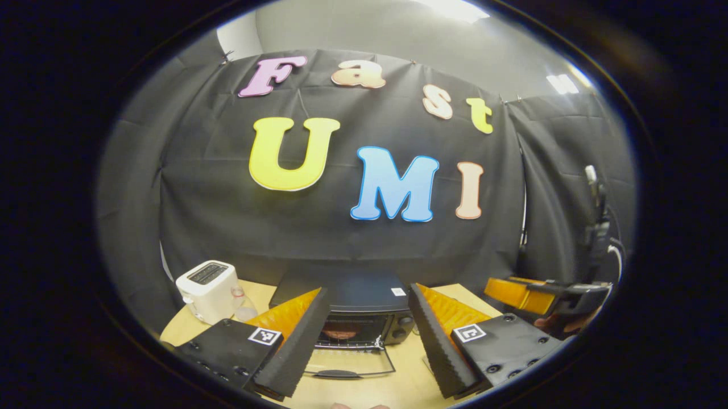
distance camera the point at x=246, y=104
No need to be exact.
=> 54 cm
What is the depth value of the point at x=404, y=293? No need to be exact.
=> 42 cm
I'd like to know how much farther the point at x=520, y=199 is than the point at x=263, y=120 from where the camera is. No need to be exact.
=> 27 cm
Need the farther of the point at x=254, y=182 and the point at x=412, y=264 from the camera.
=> The point at x=412, y=264
